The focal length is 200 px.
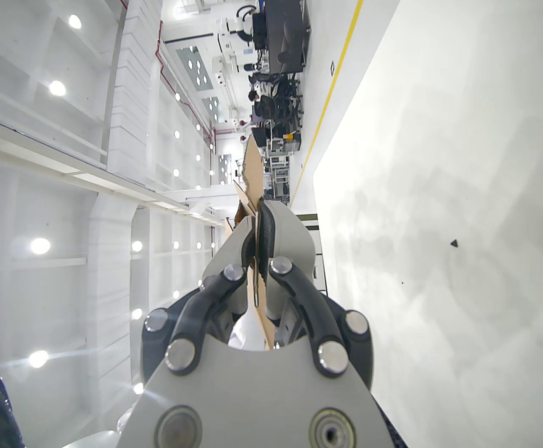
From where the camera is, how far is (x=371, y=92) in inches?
12.35

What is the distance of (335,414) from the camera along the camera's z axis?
1.84 inches

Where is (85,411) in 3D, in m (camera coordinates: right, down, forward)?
(-3.147, 3.477, 3.042)

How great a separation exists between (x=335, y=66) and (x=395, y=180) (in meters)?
2.176

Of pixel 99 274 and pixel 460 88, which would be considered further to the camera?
pixel 99 274

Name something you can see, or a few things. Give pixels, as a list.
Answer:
- thin cardboard (251,170)

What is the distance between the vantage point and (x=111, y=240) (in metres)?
4.296

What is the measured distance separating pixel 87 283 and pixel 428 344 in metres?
5.405

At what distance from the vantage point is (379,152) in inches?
12.31

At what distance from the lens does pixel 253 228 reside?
11.3 centimetres

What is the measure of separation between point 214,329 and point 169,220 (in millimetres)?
6633

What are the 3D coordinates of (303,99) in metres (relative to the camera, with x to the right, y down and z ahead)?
(0.631, -1.896, 3.284)

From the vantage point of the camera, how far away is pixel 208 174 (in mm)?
7469

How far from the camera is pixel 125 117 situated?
439.5 centimetres

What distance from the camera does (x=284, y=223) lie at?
102mm

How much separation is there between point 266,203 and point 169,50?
820.8 cm

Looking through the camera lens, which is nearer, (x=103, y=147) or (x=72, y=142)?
(x=72, y=142)

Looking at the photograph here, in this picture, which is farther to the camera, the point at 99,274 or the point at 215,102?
the point at 215,102
